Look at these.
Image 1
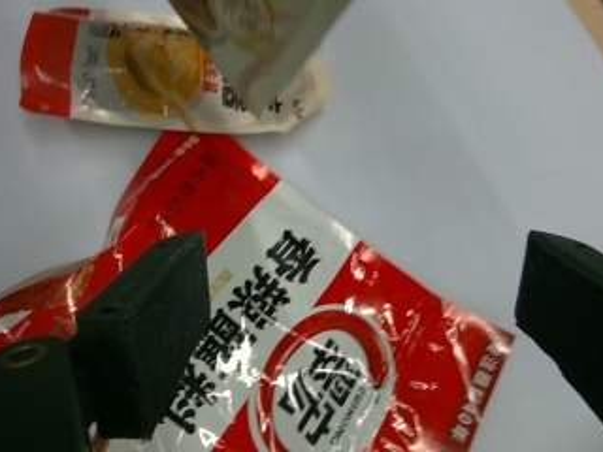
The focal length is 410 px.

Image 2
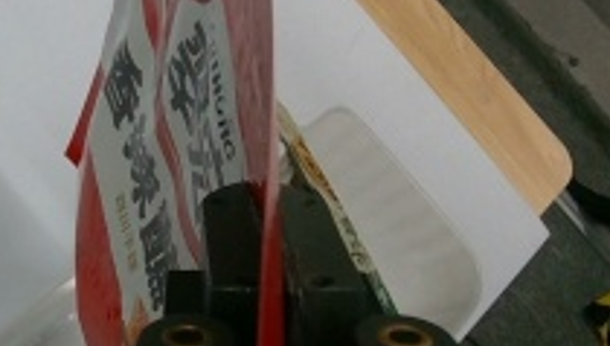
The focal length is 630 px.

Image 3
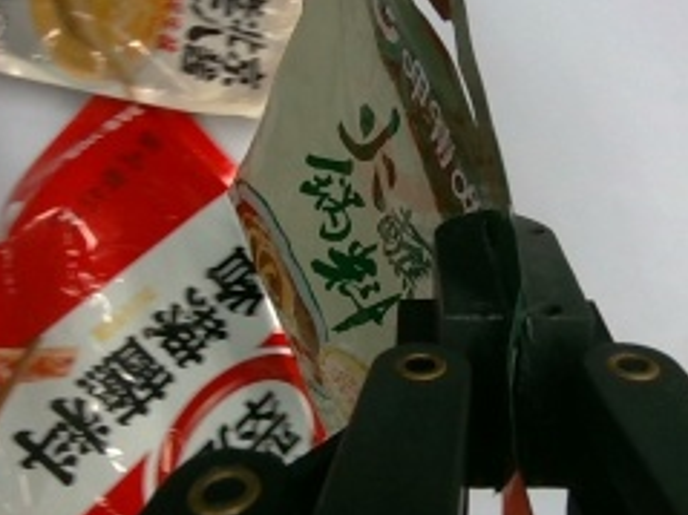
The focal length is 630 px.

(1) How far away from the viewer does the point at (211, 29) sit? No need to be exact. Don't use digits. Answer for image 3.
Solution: Two hundred eighty millimetres
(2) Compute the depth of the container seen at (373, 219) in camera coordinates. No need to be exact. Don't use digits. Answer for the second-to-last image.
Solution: Three hundred sixty-nine millimetres
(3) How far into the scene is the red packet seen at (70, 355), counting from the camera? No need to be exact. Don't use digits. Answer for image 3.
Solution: Two hundred forty-six millimetres
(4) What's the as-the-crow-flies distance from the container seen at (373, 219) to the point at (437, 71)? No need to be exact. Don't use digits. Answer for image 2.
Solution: Two hundred seven millimetres
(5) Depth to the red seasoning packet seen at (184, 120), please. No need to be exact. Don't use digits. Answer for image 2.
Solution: One hundred forty-eight millimetres
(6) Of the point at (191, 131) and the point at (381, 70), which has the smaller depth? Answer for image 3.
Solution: The point at (381, 70)
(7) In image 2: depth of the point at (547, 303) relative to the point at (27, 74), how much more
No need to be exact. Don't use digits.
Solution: Nine hundred twenty-two millimetres
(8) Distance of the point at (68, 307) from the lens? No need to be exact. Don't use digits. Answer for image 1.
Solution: One hundred eighty millimetres
